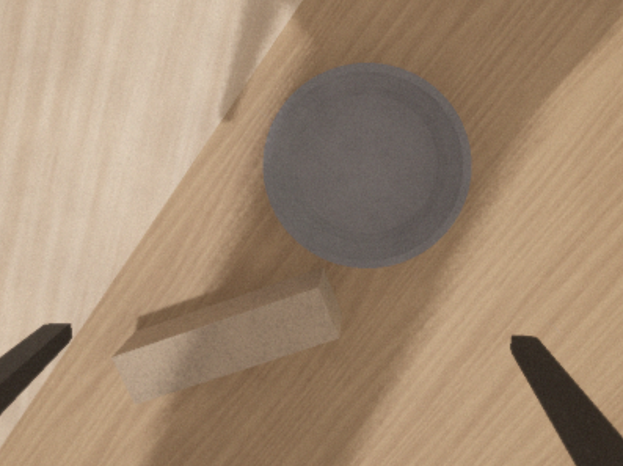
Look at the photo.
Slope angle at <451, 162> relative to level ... 47 deg
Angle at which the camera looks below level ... 72 deg
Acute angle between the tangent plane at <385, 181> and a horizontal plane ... 0 deg
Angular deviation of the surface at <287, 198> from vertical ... 43 deg
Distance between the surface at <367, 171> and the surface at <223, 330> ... 92 millimeters
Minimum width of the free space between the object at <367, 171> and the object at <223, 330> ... 9 millimeters
